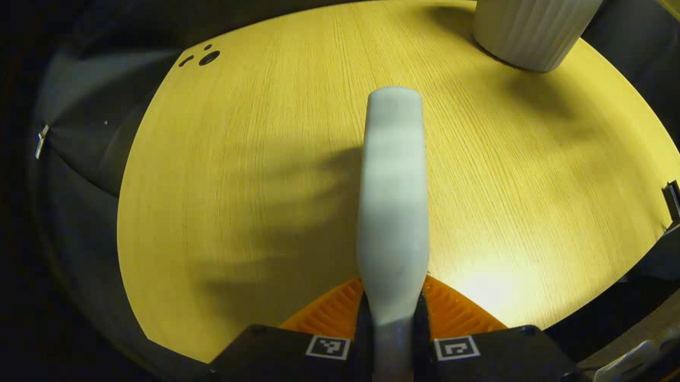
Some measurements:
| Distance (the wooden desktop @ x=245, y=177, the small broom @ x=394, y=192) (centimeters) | 20.0 |
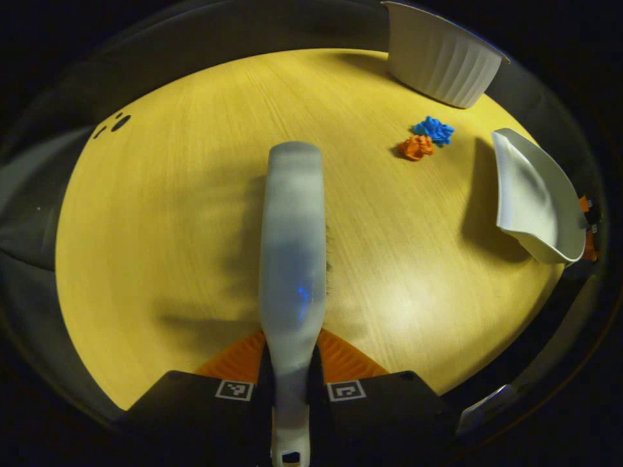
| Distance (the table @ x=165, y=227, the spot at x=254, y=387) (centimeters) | 19.7 |
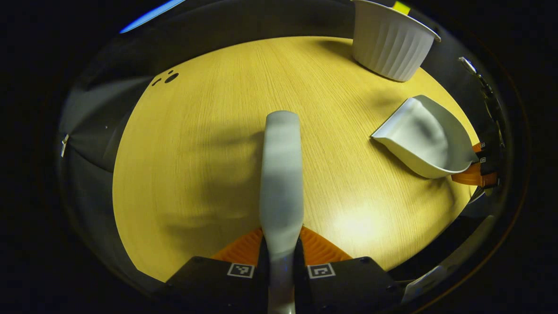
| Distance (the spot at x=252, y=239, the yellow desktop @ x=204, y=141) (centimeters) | 17.4 |
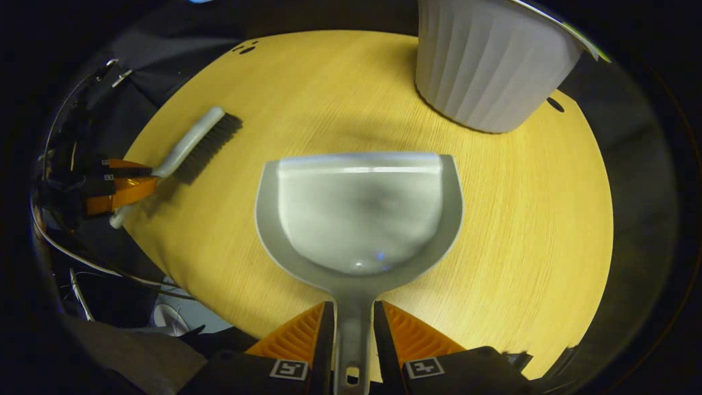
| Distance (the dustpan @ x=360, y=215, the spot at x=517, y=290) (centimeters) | 20.8 |
